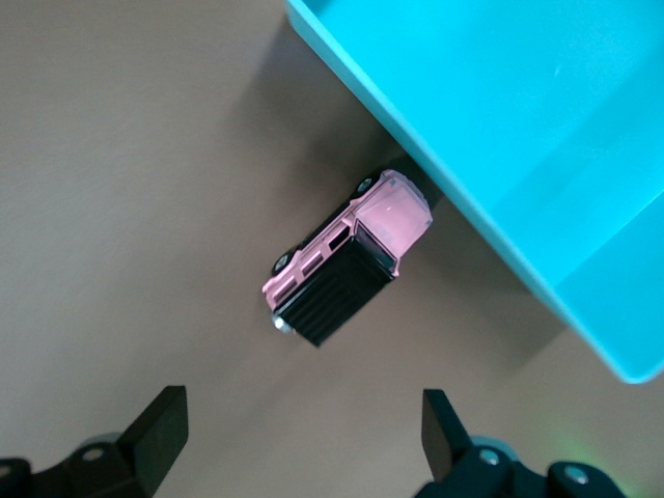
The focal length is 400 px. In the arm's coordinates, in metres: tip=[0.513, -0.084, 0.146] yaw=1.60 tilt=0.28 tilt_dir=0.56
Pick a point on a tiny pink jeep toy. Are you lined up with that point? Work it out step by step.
Tiny pink jeep toy: pixel (322, 282)
Where the gripper would land: (293, 291)
Error right in the image ≈ 0.018 m
Error up in the image ≈ 0.006 m
Image right, in the arm's axes = (cos(yaw), sin(yaw)) = (cos(1.60), sin(1.60)) = (-0.029, 1.000)
Image up, in the arm's axes = (-sin(yaw), cos(yaw)) = (-1.000, -0.029)
Move = error right * image right + error up * image up = 0.018 * (-0.029, 1.000) + 0.006 * (-1.000, -0.029) = (-0.007, 0.018) m
Goal = tip + move = (0.513, -0.084) + (-0.007, 0.018) = (0.506, -0.066) m
Length of the move = sqrt((-0.007)^2 + 0.018^2) = 0.019 m
Lined up (within 0.02 m)? 0.019 < 0.02, so yes
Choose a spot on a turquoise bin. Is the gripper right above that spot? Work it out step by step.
Turquoise bin: pixel (526, 104)
Where the gripper would land: (293, 291)
Error right in the image ≈ 0.178 m
Error up in the image ≈ 0.111 m
Image right, in the arm's axes = (cos(yaw), sin(yaw)) = (cos(1.60), sin(1.60)) = (-0.029, 1.000)
Image up, in the arm's axes = (-sin(yaw), cos(yaw)) = (-1.000, -0.029)
Move = error right * image right + error up * image up = 0.178 * (-0.029, 1.000) + 0.111 * (-1.000, -0.029) = (-0.116, 0.175) m
Goal = tip + move = (0.513, -0.084) + (-0.116, 0.175) = (0.397, 0.091) m
Length of the move = sqrt((-0.116)^2 + 0.175^2) = 0.210 m
Lined up (within 0.02 m)? 0.210 >= 0.02, so no
